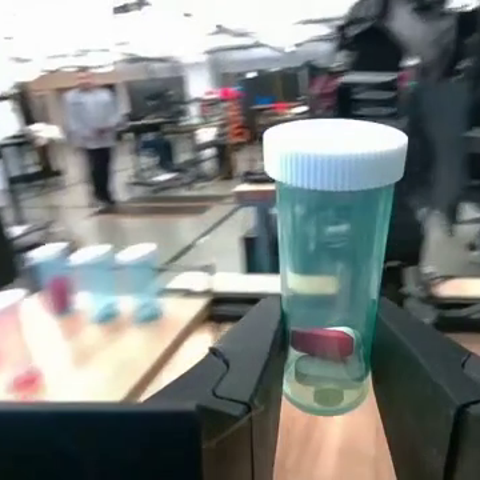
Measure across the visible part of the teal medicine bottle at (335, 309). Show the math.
True span ≈ 6.5 cm
Opposite edges: (335, 119), (335, 415)
Span in the image = 415 - 119 = 296 px
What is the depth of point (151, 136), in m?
5.304
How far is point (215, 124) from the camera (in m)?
5.100
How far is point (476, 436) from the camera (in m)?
0.057
